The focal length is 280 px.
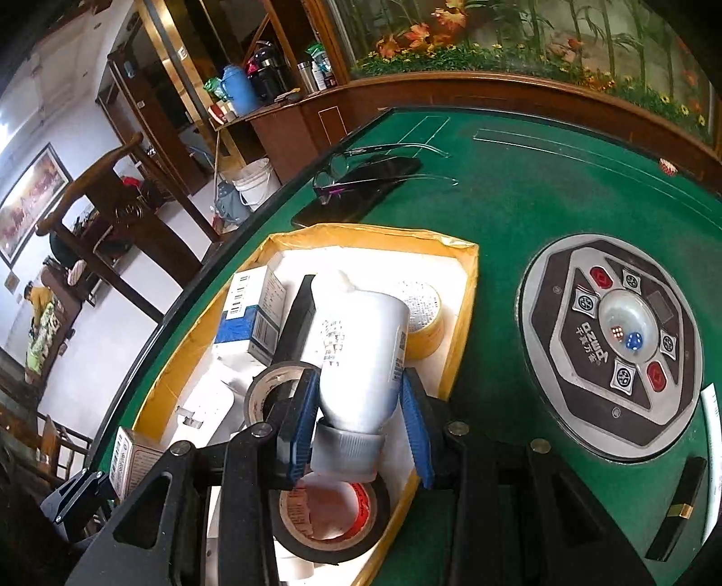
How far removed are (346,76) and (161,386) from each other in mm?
1414

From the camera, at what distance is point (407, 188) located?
28.4 cm

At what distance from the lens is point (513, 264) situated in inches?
7.56

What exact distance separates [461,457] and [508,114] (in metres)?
0.537

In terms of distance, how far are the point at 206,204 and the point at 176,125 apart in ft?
4.844

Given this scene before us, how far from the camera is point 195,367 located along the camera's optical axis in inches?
7.72

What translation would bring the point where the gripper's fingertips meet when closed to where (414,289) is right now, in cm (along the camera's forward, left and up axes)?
(3.4, -3.2, 4.5)

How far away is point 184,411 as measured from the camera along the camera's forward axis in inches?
5.90

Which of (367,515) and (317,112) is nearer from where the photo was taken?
(367,515)

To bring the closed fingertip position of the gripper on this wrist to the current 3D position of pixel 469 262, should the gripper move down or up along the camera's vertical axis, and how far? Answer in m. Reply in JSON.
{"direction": "up", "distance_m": 0.061}

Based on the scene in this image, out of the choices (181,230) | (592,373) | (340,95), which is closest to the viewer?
(592,373)

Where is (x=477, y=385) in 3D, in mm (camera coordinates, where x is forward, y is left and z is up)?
(151, -70, -49)

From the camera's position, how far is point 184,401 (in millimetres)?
182

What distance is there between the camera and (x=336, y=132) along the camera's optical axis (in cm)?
122.2

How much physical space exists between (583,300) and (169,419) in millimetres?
336

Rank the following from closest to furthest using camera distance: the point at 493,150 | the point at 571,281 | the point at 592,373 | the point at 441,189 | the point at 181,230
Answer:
the point at 592,373 < the point at 571,281 < the point at 441,189 < the point at 493,150 < the point at 181,230

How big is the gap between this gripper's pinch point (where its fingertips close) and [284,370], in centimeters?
5.5

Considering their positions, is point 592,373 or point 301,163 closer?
point 592,373

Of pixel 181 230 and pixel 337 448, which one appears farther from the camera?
pixel 181 230

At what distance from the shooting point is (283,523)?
9.1 centimetres

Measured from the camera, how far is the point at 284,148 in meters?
1.359

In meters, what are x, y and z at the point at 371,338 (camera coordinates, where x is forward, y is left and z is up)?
(0.108, -0.005, -0.013)

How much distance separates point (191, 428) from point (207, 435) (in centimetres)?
1.6

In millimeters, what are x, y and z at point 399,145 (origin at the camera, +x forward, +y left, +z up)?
(336, -54, 218)

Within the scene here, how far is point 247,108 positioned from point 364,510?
1.793 metres

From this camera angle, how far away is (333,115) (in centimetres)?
114.1

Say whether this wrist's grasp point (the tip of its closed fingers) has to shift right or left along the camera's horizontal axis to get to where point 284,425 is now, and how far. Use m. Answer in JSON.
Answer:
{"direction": "left", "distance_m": 0.025}
